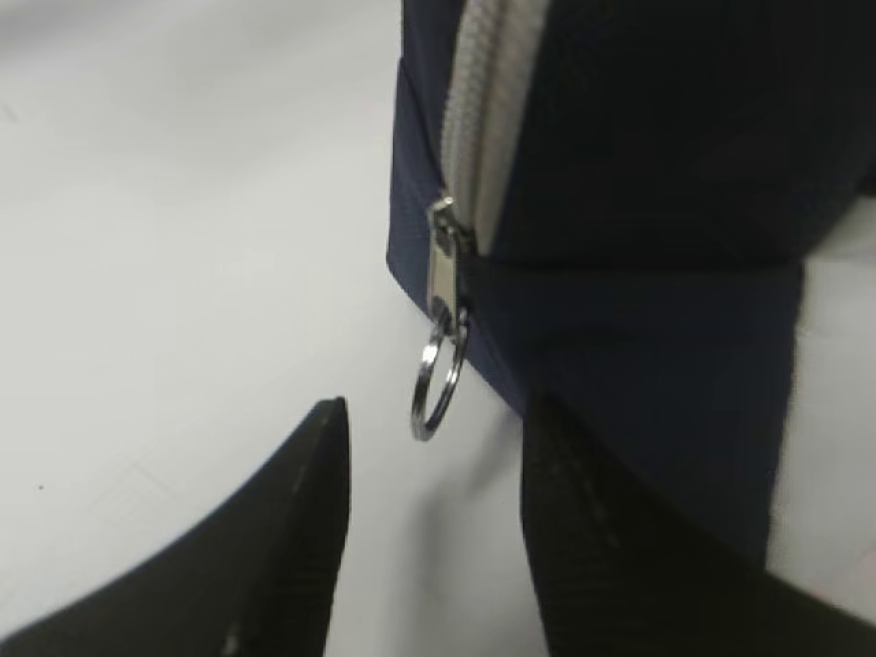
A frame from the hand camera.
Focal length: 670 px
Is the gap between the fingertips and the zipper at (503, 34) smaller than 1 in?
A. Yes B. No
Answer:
B
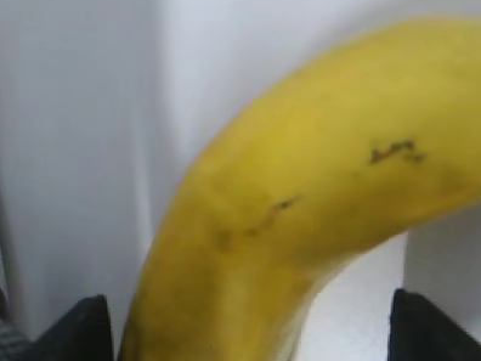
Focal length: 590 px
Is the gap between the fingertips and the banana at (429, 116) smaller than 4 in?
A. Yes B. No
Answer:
A
